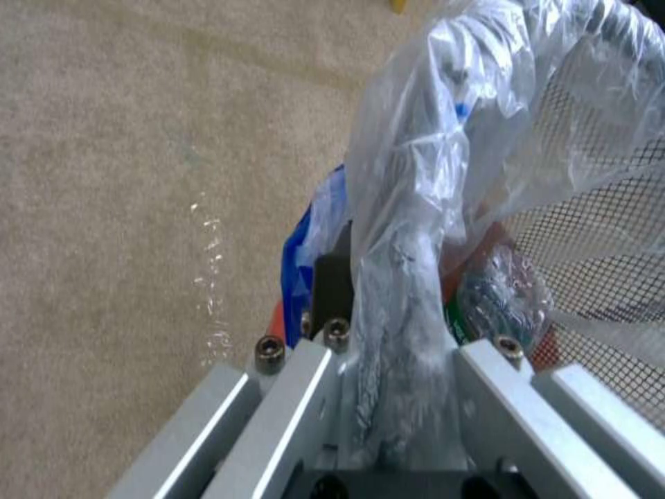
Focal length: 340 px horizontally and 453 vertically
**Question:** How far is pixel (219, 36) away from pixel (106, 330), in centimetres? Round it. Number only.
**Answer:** 47

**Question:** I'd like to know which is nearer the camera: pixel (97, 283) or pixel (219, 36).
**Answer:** pixel (97, 283)

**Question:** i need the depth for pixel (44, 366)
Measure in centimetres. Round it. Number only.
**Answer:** 36

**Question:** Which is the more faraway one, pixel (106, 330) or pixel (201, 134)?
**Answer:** pixel (201, 134)

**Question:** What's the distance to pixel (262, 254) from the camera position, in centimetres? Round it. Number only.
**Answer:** 51

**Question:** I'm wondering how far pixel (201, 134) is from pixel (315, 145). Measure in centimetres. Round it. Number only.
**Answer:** 21

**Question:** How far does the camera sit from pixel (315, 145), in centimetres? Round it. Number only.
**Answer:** 65

